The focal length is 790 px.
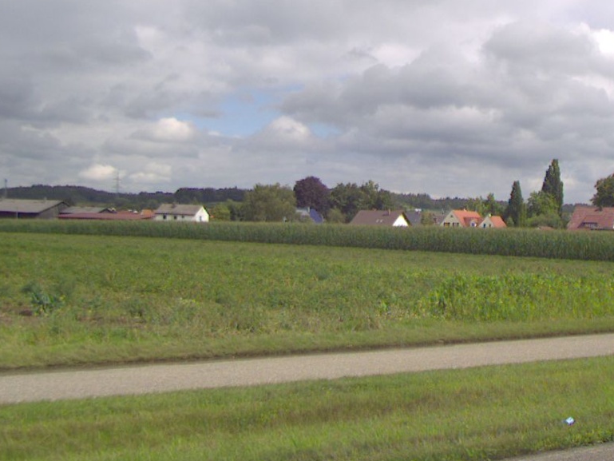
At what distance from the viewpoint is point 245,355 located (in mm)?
11037

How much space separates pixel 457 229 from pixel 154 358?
207 ft

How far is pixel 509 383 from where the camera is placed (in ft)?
29.2

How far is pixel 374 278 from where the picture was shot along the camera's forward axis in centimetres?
2888

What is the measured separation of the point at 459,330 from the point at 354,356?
3.50 m

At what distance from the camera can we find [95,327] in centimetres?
1243

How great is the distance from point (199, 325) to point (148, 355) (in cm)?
174

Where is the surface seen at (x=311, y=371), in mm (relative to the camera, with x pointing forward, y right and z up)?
(9475, 77, -1631)

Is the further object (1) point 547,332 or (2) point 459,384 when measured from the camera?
(1) point 547,332

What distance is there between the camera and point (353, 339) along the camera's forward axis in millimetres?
12468

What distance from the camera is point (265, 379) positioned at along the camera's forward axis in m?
8.67

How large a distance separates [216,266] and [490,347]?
72.6 feet

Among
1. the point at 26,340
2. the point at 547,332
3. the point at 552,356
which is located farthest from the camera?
the point at 547,332

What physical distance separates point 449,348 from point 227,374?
3.84 metres

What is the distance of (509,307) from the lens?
15.9 metres

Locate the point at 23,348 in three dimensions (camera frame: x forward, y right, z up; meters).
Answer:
(10.83, -3.71, -1.51)

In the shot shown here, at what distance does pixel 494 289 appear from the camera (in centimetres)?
1659

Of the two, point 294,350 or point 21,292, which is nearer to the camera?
point 294,350

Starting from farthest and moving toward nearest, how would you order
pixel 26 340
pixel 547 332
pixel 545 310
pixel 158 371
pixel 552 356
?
pixel 545 310 > pixel 547 332 > pixel 26 340 > pixel 552 356 > pixel 158 371

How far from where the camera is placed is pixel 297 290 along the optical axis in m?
24.8

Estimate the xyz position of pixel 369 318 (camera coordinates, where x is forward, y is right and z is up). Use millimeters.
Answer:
(14144, 1146, -1531)

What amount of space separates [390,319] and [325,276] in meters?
15.3

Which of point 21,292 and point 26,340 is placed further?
point 21,292
